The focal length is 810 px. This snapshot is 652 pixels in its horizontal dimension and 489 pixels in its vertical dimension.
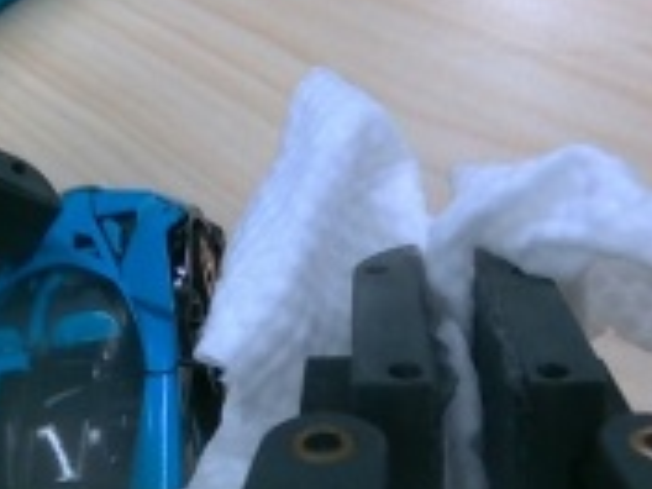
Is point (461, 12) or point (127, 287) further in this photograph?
point (461, 12)

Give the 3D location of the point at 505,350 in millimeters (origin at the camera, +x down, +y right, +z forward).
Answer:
(10, 17, 76)

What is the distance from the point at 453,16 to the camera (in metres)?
0.243

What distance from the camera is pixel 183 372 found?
0.153m

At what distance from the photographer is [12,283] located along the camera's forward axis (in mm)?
174

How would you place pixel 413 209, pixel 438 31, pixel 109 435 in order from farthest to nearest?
pixel 438 31 > pixel 109 435 > pixel 413 209

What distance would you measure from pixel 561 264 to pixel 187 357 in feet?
0.272

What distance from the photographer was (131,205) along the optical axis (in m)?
0.189

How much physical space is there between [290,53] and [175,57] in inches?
1.44

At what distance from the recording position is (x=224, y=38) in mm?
255

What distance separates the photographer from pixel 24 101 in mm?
253

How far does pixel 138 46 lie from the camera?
10.25 inches

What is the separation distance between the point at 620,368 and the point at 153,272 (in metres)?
0.098

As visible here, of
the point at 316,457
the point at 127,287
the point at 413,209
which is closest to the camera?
the point at 316,457

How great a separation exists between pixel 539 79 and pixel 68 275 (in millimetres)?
133

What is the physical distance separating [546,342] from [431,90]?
15.8 cm

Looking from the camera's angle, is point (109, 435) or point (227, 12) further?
point (227, 12)

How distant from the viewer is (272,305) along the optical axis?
10.0cm

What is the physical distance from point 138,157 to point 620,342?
0.451ft

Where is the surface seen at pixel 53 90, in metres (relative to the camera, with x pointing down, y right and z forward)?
(-0.047, -0.084, 0.254)

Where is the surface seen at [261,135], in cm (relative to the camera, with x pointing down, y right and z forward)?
(-3.0, -1.8, 22.5)

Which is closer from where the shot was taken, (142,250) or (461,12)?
(142,250)

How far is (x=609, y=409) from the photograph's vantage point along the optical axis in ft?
0.229
